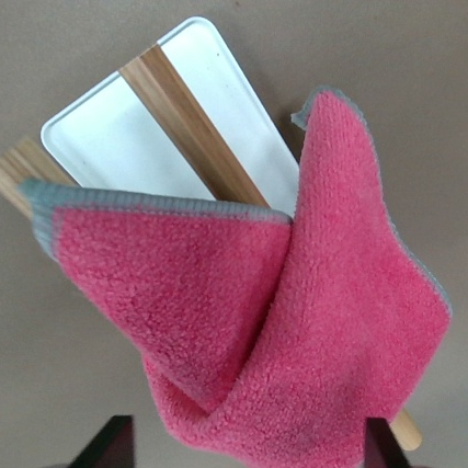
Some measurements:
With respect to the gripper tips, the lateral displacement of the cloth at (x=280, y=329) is 11 millimeters right.
